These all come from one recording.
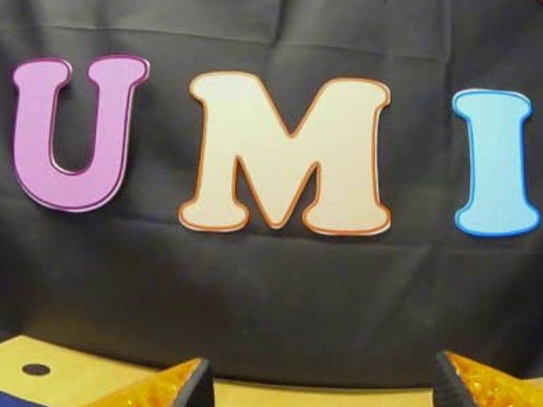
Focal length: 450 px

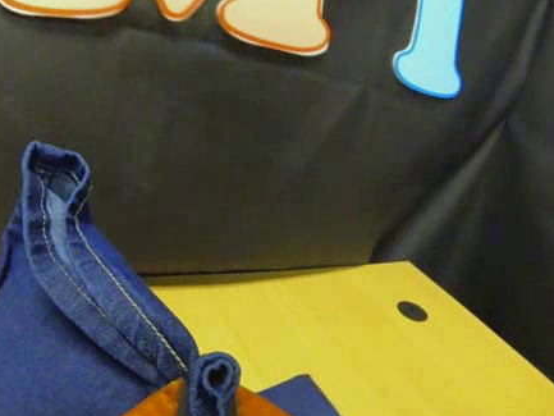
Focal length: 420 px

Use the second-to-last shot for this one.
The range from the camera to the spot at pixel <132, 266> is 749mm.
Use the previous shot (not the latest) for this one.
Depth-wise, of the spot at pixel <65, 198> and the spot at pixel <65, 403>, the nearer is the spot at pixel <65, 403>.
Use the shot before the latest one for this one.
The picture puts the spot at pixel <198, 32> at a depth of 728mm.
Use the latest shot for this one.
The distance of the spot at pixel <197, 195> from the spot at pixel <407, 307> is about 374mm.
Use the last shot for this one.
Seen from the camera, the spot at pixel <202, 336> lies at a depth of 422mm.
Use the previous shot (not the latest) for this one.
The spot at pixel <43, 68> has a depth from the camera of 727mm.
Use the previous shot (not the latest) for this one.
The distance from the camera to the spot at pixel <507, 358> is 723mm.
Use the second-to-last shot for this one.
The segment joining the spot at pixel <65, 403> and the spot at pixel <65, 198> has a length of 405mm.
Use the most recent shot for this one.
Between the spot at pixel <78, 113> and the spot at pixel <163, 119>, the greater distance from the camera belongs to the spot at pixel <163, 119>.
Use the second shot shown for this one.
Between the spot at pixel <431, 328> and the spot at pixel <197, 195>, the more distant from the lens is the spot at pixel <431, 328>.
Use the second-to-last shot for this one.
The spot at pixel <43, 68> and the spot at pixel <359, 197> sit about 650mm from each other.
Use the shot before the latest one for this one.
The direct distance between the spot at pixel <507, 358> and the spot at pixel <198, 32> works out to 911mm.
